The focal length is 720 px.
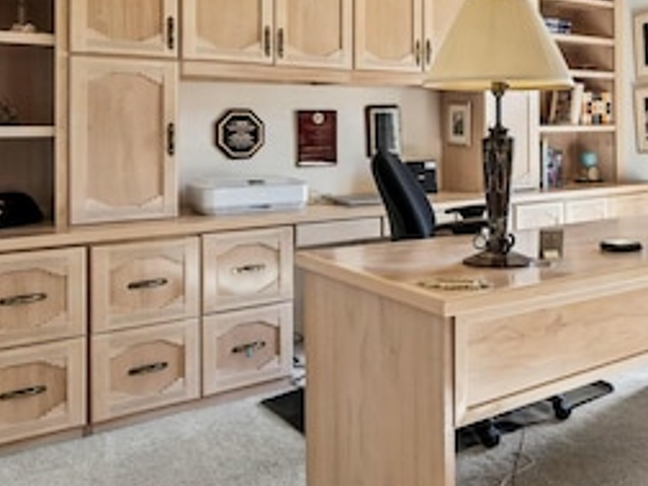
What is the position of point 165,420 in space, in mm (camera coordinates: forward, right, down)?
(3293, -607, 714)

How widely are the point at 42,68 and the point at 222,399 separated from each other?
1685mm

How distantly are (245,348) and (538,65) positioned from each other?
7.02 feet

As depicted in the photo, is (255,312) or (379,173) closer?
(379,173)

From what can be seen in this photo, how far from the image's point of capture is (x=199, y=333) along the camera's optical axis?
3319 millimetres

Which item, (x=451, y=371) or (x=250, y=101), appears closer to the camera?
(x=451, y=371)

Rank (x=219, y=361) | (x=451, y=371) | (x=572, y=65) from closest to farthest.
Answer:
(x=451, y=371) < (x=219, y=361) < (x=572, y=65)

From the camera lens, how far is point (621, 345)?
75.2 inches

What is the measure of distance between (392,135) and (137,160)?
1.53m

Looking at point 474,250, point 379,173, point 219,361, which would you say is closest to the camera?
point 474,250

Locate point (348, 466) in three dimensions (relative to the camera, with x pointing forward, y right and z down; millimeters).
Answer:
(2088, 88, 606)

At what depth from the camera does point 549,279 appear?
1.71 meters

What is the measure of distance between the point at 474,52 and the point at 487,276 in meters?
0.56

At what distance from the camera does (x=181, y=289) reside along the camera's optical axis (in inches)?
128

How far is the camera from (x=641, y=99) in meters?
4.53

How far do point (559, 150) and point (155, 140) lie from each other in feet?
9.45

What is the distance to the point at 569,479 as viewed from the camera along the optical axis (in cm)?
238

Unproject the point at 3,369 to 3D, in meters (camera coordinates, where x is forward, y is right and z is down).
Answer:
(3.03, -1.12, 0.44)

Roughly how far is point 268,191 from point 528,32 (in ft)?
6.66

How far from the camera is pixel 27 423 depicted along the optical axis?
10.1 feet

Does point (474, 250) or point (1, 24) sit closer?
point (474, 250)

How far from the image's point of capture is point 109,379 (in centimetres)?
319

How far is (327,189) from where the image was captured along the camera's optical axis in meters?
4.22
